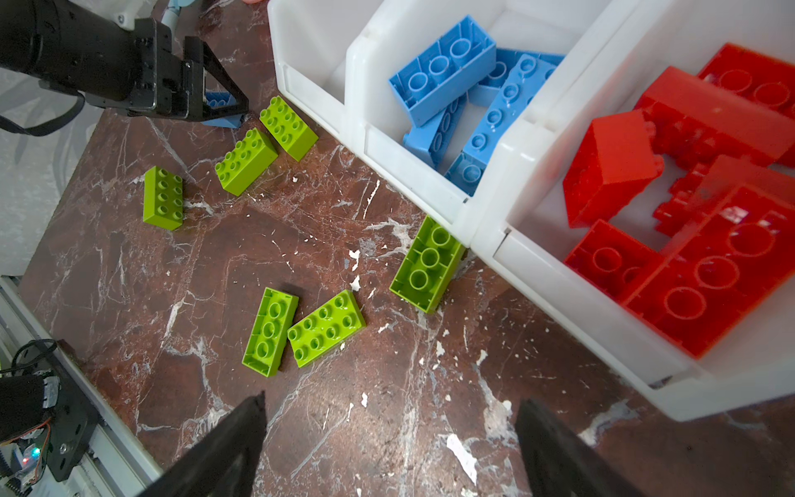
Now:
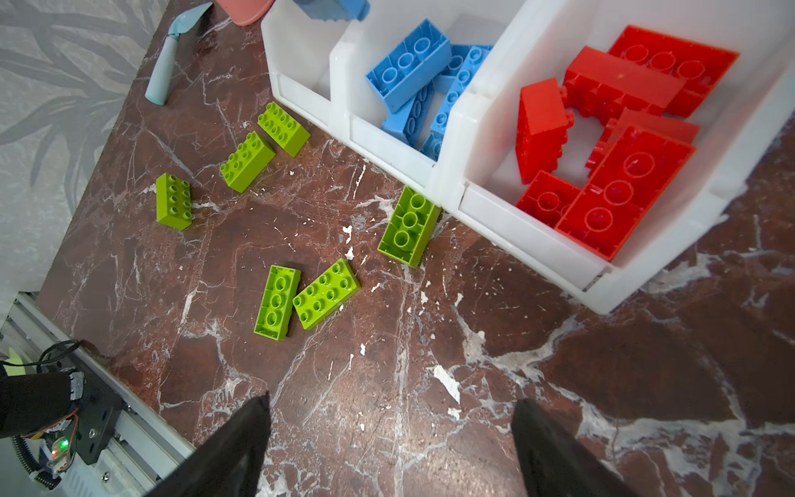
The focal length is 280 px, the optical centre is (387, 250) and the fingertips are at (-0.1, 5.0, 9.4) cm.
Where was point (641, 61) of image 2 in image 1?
[742, 92]
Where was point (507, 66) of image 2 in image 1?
[579, 92]
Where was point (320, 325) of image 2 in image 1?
[317, 363]
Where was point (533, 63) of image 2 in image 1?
[609, 88]
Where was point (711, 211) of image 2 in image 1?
out of view
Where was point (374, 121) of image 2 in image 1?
[394, 134]
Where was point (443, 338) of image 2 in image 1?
[460, 401]
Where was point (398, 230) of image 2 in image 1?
[415, 267]
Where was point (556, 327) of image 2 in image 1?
[602, 411]
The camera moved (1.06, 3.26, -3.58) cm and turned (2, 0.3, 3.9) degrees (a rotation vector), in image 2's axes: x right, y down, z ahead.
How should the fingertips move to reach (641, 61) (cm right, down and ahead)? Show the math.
Match in image 1: (742, 92)
Lens distortion: small
With the camera's turn undone = (742, 92) rotated by (-2, -0.3, -3.9) degrees = (720, 83)
Shift in x = 720 - 641 = 79 px
Pixels from centre = 720 - 387 = 333 px
Depth = (focal length * move right - pixels from centre * move ahead) / shift = (280 * 1.06 - 333 * (-3.58)) / 79 = (296.8 - (-1192.14)) / 79 = 1488.94 / 79 = 18.8 cm
Right of the camera: about 17.1 cm
Down from the camera: about -11.8 cm
From the fingertips = (right, down, depth) - fingertips = (17.1, -11.8, 18.8) - (-0.1, 5.0, 9.4) = (17.2, -16.8, 9.4) cm
Between the fingers? no
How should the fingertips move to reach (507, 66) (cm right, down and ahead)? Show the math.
Match in image 1: (579, 92)
Lens distortion: small
With the camera's turn undone = (579, 92) rotated by (-2, -0.3, -3.9) degrees = (563, 93)
Shift in x = 563 - 507 = 56 px
Pixels from centre = 563 - 387 = 176 px
Depth = (focal length * move right - pixels from centre * move ahead) / shift = (280 * 1.06 - 176 * (-3.58)) / 56 = (296.8 - (-630.08)) / 56 = 926.88 / 56 = 16.6 cm
Right of the camera: about 7.2 cm
Down from the camera: about -10.2 cm
From the fingertips = (right, down, depth) - fingertips = (7.2, -10.2, 16.6) - (-0.1, 5.0, 9.4) = (7.3, -15.2, 7.2) cm
Between the fingers? no
